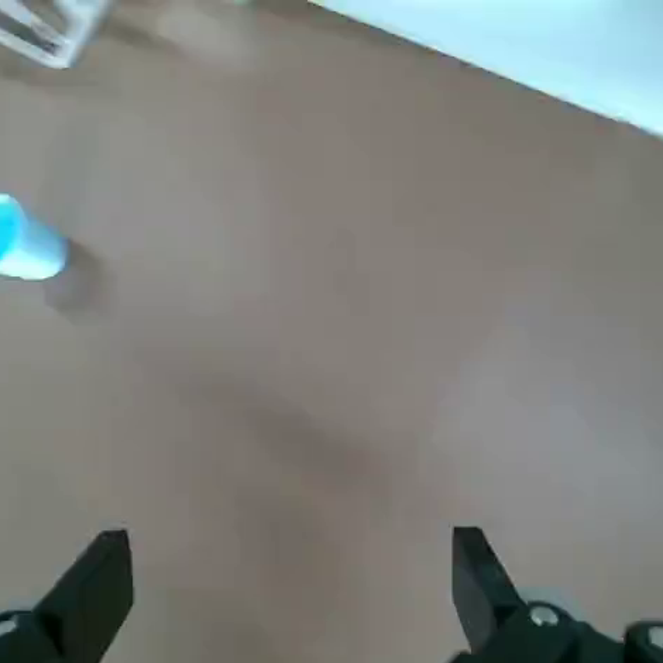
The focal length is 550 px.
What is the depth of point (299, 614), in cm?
49.7
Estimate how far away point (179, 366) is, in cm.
56.2
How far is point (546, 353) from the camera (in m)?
0.491
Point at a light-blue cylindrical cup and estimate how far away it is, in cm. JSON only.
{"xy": [0, 240], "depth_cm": 57.3}
